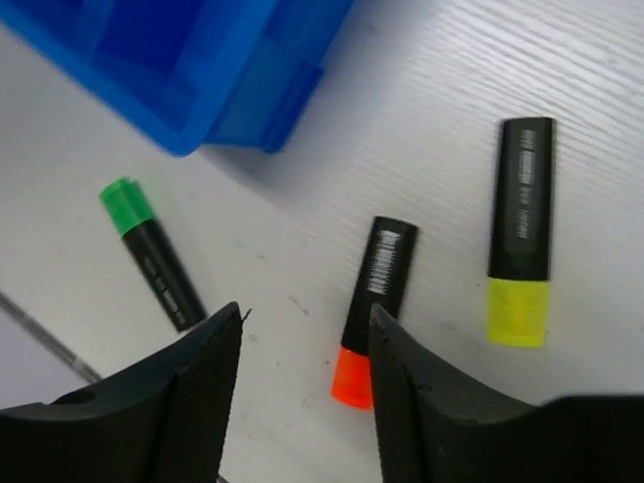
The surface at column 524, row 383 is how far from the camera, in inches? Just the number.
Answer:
9.1
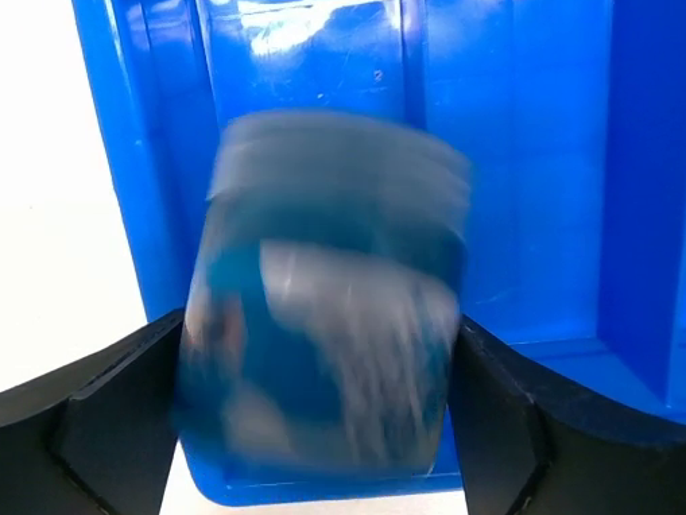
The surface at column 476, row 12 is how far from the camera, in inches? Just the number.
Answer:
8.2
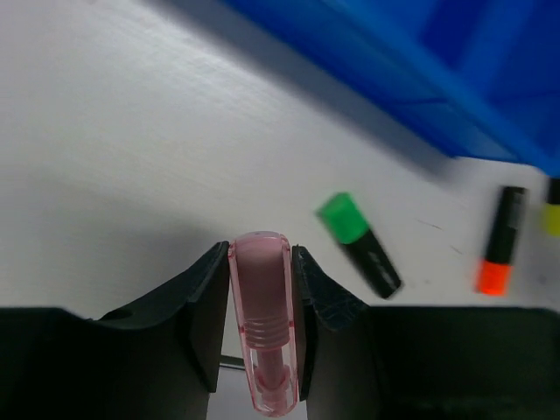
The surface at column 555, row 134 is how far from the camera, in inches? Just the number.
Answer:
8.6
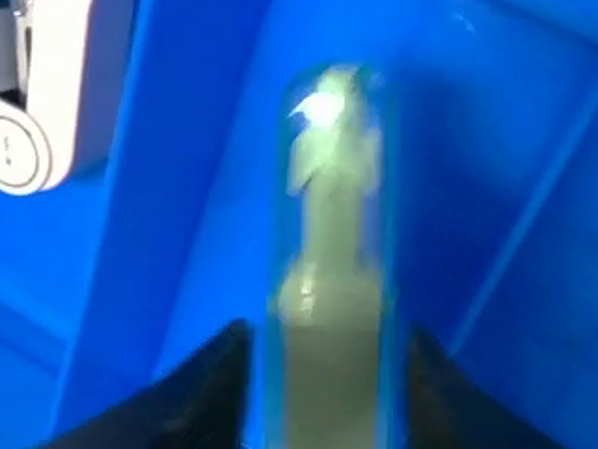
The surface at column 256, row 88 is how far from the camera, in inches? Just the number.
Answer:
7.9
